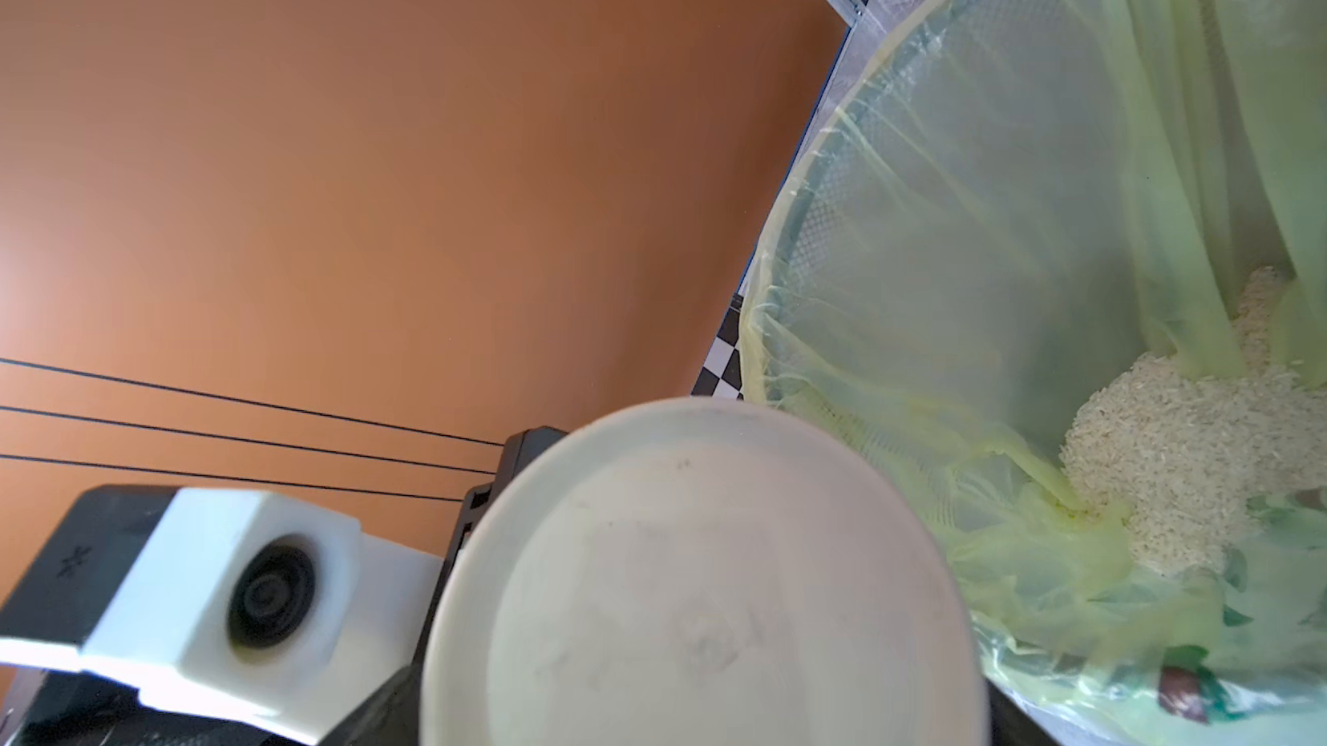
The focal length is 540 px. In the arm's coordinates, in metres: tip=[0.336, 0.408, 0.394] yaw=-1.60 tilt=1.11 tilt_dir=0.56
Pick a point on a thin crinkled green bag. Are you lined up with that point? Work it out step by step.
Thin crinkled green bag: pixel (972, 208)
Spot straight below the gripper: (688, 695)
Error right in the image ≈ 0.011 m
Error up in the image ≈ 0.187 m
Image right, in the arm's axes = (cos(yaw), sin(yaw)) = (cos(-1.60), sin(-1.60)) = (-0.029, -1.000)
Image up, in the arm's axes = (-sin(yaw), cos(yaw)) = (1.000, -0.029)
Move = error right * image right + error up * image up = 0.011 * (-0.029, -1.000) + 0.187 * (1.000, -0.029) = (0.187, -0.016) m
Target = tip + move = (0.336, 0.408) + (0.187, -0.016) = (0.523, 0.392) m
Length of the move = sqrt(0.187^2 + (-0.016)^2) = 0.188 m
Lined up (within 0.02 m)? 0.188 >= 0.02, so no
